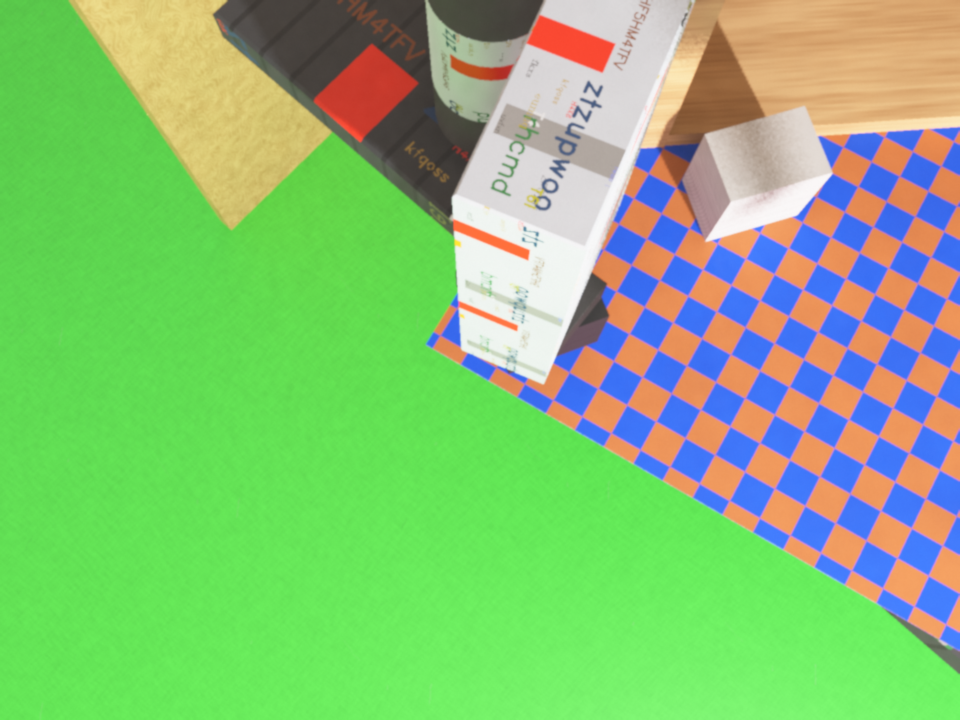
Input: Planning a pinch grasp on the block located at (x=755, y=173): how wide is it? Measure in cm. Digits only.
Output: 7.3
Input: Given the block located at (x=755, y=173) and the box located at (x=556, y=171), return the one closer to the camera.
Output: box
